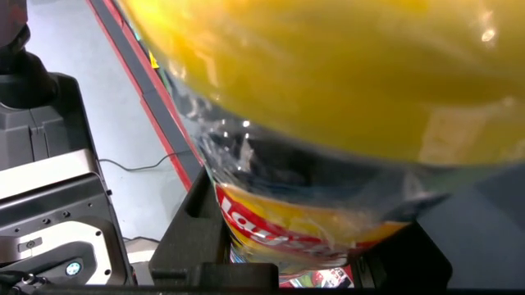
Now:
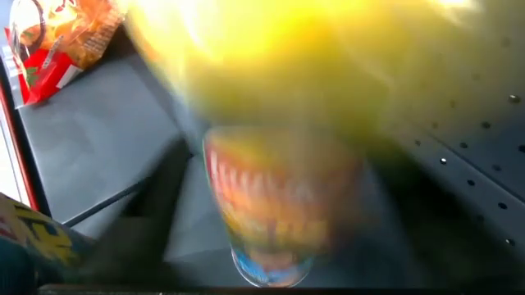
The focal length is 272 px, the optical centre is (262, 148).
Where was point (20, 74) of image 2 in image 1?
out of view
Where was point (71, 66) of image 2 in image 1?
out of view
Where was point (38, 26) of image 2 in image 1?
out of view
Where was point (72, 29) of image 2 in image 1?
out of view
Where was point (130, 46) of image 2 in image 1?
out of view
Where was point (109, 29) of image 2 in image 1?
out of view
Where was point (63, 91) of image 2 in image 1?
out of view
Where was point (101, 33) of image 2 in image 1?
out of view
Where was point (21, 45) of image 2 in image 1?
out of view
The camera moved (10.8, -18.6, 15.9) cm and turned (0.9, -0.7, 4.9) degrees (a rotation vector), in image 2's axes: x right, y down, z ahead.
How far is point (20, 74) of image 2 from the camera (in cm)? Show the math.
Match in image 1: out of view, so can't triangulate
Depth ≈ 29.9 cm
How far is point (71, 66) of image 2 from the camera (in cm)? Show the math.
Match in image 1: out of view, so can't triangulate
Depth ≈ 32.0 cm
